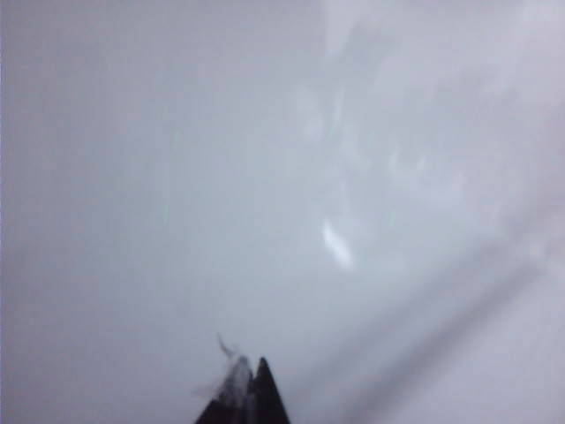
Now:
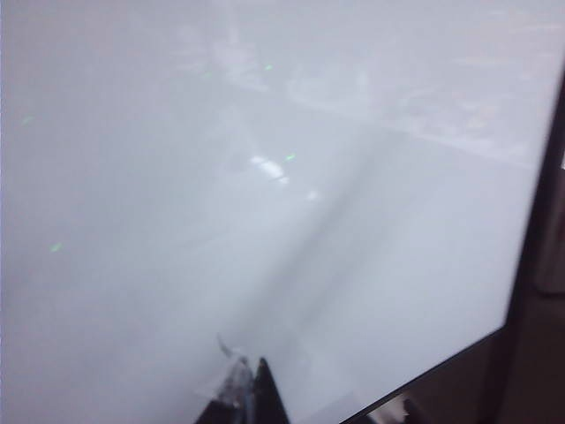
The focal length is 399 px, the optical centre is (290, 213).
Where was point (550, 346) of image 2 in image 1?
out of view
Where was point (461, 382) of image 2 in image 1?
out of view
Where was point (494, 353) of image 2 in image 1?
out of view
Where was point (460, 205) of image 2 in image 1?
out of view
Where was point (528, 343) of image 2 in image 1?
out of view
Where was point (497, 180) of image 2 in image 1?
out of view
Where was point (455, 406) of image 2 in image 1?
out of view
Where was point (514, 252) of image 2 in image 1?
out of view
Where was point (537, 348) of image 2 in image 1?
out of view
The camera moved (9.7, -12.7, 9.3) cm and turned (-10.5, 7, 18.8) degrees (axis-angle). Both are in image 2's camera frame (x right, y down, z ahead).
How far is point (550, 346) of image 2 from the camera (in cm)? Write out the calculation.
In image 1: out of view, so can't triangulate
Estimated depth ≈ 150.0 cm
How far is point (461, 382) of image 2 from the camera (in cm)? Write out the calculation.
In image 1: out of view, so can't triangulate
Estimated depth ≈ 142.6 cm
